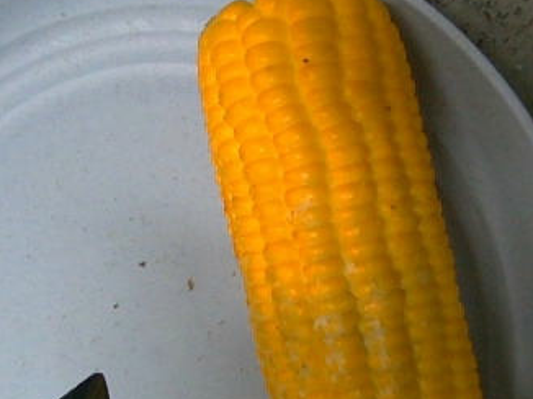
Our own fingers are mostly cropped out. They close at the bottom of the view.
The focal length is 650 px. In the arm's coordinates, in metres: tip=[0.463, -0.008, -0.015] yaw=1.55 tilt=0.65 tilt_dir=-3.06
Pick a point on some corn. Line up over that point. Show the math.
Corn: at (321, 159)
Spot straight below the gripper: (363, 378)
Offset right in the image ≈ -0.008 m
Offset up in the image ≈ 0.042 m
Image right, in the arm's axes = (cos(yaw), sin(yaw)) = (cos(1.55), sin(1.55)) = (0.021, 1.000)
Image up, in the arm's axes = (-sin(yaw), cos(yaw)) = (-1.000, 0.021)
Move = offset right × image right + offset up × image up = -0.008 × (0.021, 1.000) + 0.042 × (-1.000, 0.021) = (-0.042, -0.007) m
Target = tip + move = (0.463, -0.008) + (-0.042, -0.007) = (0.421, -0.015) m
Length of the move = √((-0.042)² + (-0.007)²) = 0.043 m
Lined up to begin with (within 0.02 m)? 0.043 ≥ 0.02, so no
